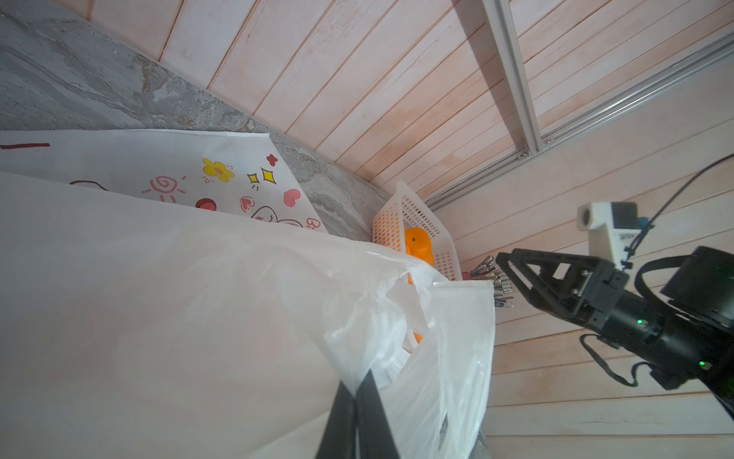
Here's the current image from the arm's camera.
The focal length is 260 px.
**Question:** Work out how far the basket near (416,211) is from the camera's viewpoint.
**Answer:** 62.6 centimeters.

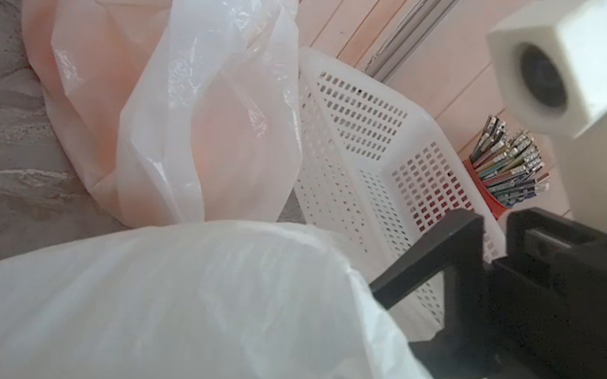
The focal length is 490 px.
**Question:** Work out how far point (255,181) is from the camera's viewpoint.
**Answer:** 36.8 centimeters.

